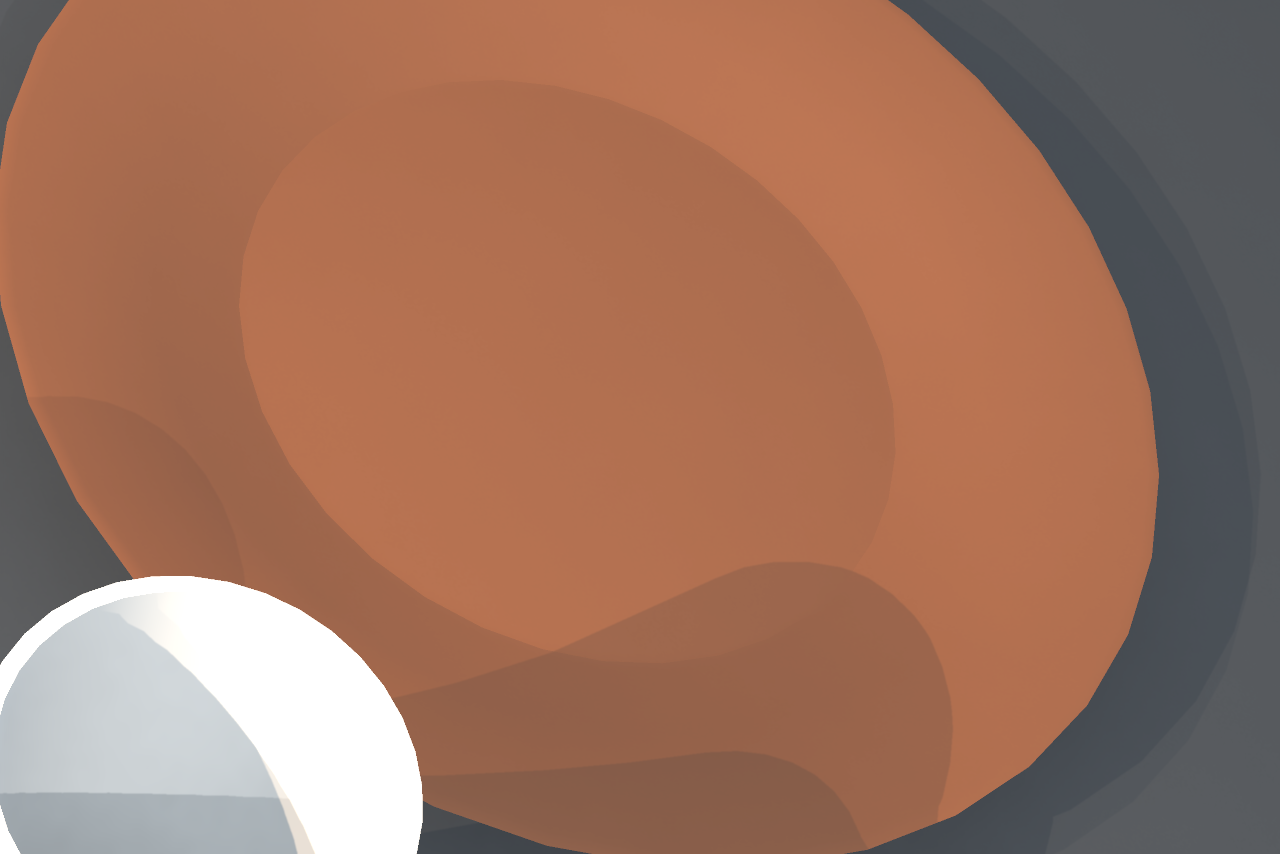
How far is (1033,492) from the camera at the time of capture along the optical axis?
2.410 ft

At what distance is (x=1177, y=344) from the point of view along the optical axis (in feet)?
2.614

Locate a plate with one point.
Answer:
(598,389)

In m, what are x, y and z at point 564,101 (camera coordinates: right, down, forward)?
(-0.017, -0.075, 0.762)

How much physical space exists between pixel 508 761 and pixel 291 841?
0.085 metres

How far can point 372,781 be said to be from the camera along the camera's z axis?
54.2cm

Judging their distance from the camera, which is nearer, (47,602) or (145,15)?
(47,602)

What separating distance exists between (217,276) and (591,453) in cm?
8.8

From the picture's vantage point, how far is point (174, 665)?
552 millimetres

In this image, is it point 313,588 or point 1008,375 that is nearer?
point 313,588

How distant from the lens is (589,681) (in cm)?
67.4

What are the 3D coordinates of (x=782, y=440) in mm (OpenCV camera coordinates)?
(32, 3, 730)

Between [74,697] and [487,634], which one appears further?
[487,634]

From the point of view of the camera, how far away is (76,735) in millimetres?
560

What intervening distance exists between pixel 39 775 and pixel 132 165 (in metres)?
0.173

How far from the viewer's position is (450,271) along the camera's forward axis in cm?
72.2

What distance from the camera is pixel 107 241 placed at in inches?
26.74

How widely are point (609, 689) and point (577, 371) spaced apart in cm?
8.0
